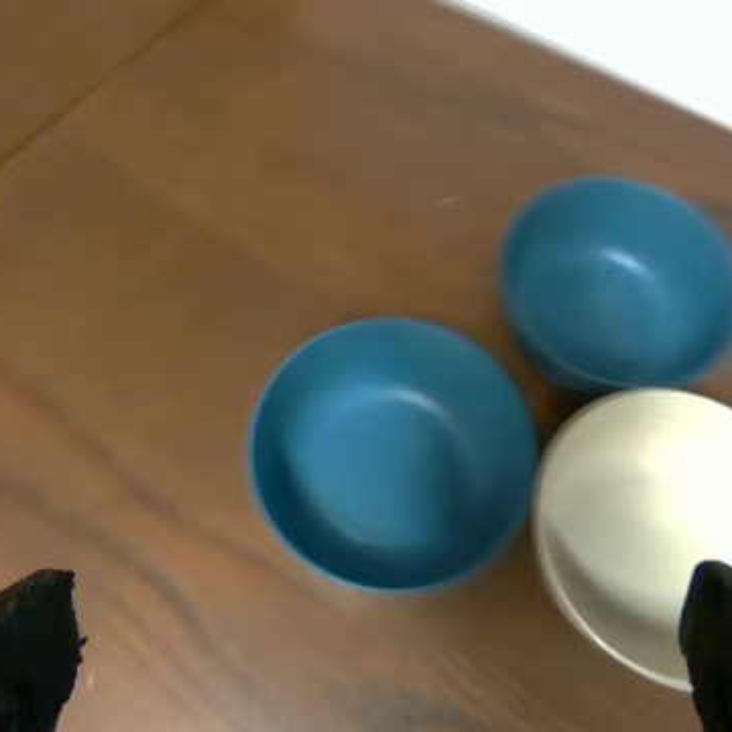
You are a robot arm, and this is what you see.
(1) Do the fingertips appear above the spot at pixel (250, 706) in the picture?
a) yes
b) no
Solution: a) yes
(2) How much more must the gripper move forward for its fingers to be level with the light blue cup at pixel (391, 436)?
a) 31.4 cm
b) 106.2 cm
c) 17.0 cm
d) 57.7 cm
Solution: a) 31.4 cm
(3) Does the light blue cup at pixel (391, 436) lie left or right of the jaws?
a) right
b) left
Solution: a) right
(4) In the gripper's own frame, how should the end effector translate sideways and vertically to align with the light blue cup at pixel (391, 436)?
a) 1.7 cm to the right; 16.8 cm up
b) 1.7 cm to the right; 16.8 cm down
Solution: b) 1.7 cm to the right; 16.8 cm down
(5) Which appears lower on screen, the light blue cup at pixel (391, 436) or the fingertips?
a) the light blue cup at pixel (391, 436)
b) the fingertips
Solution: b) the fingertips
